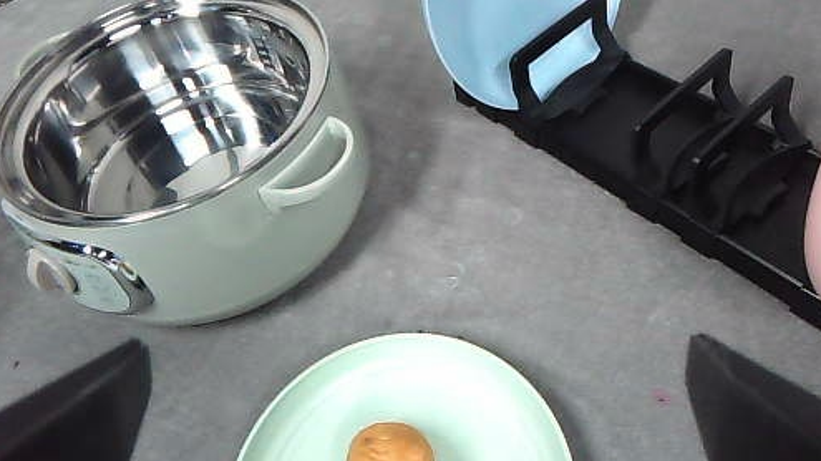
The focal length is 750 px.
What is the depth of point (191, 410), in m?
0.51
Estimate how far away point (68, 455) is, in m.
0.09
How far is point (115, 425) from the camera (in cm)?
9.5
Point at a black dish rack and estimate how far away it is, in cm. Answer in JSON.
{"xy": [664, 141], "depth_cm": 56.9}
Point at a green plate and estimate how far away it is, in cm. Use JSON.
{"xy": [501, 456], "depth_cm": 44.4}
